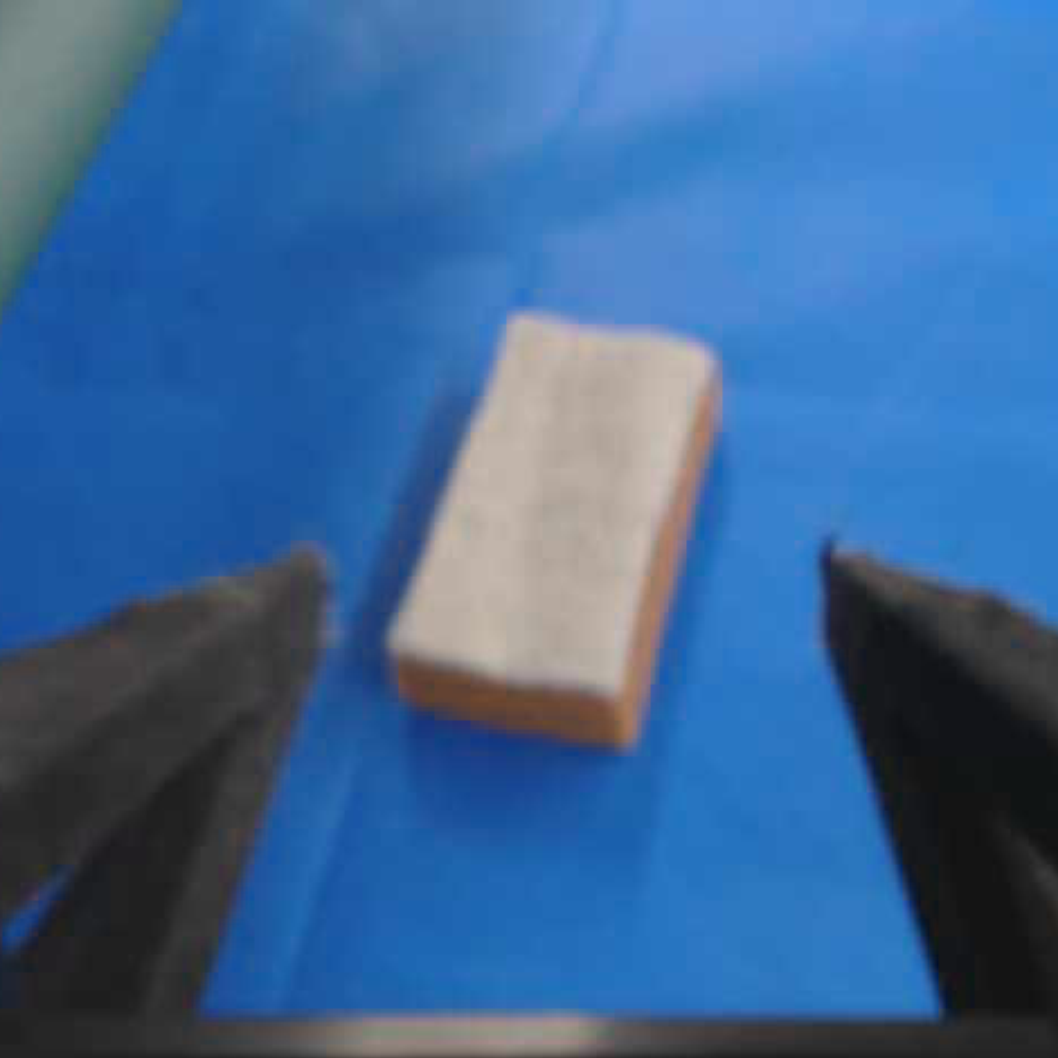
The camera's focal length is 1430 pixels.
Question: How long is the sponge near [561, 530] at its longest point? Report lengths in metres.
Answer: around 0.108 m

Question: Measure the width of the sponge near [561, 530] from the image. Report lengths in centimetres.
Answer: around 6.3 cm

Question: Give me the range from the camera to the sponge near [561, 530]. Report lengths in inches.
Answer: around 13.3 in

